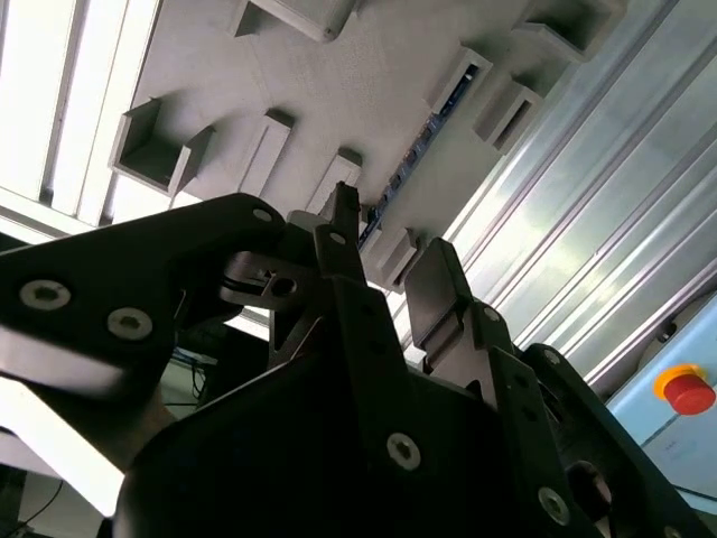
In the real scene, the spot at column 540, row 334 and the spot at column 334, row 128 are separated by 228 millimeters, point to point.
As for the spot at column 50, row 309 and the spot at column 540, row 334, the farther away is the spot at column 540, row 334.
The spot at column 500, row 369 has a depth from the camera of 94 millimeters.
The spot at column 575, row 158 lies at roughly 280 millimeters from the camera.
When the spot at column 509, row 33 and the spot at column 648, row 177 are compared by camera distance, the farther is the spot at column 648, row 177.
Along the camera's viewing axis, the spot at column 334, row 128 is 264 millimeters out.
